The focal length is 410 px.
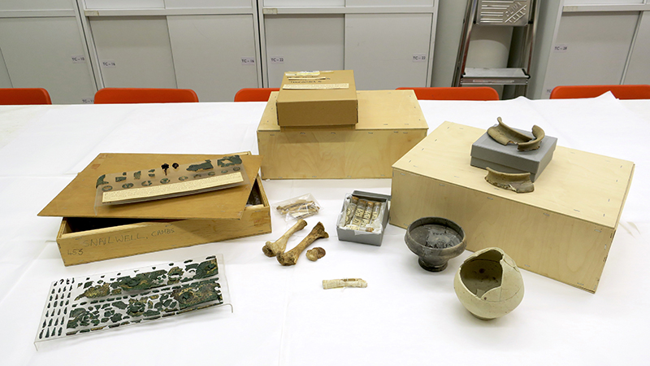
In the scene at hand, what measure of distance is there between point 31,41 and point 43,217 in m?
2.58

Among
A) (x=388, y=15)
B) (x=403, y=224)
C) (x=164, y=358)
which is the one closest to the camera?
(x=164, y=358)

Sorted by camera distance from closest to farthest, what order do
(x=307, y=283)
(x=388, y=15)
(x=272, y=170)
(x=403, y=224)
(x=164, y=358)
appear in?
(x=164, y=358) → (x=307, y=283) → (x=403, y=224) → (x=272, y=170) → (x=388, y=15)

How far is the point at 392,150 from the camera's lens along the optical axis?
139 cm

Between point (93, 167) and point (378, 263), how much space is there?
91 centimetres

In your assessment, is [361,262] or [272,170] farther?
[272,170]

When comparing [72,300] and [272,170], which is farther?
[272,170]

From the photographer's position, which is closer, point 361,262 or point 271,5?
point 361,262

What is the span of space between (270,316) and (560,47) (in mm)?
3208

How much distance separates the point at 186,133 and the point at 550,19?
2742mm

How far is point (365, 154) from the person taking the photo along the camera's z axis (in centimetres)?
140

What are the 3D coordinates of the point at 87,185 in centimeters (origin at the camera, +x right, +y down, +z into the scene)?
(-68, 1, 117)

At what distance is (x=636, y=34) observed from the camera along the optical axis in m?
3.08

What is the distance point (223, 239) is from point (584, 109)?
68.5 inches

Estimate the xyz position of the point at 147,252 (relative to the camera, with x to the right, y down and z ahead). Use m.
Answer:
(-0.47, 0.18, 1.09)

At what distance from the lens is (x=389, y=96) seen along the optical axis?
160 centimetres

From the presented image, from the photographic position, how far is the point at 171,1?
2965 mm

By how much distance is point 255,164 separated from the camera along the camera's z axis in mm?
1248

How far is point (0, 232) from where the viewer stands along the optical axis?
3.85ft

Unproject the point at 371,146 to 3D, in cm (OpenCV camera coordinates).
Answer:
(16, -12, 139)

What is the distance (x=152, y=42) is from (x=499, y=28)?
2.61 m

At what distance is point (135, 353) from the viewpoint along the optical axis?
81 cm

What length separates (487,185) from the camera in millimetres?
1025
